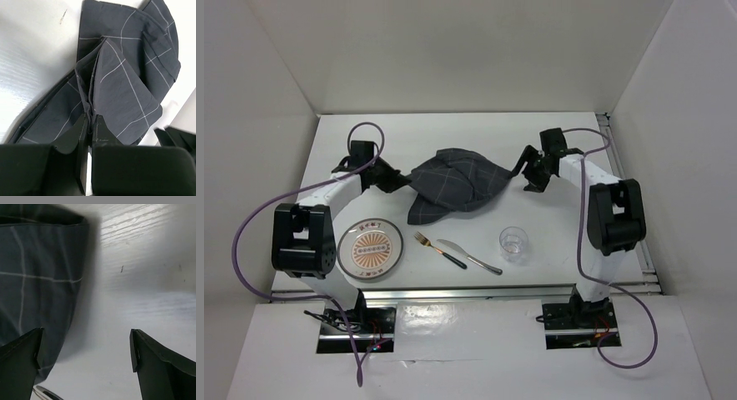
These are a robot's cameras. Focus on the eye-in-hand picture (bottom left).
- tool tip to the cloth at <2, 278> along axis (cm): 6.5
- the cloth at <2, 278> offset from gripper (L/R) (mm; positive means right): -84
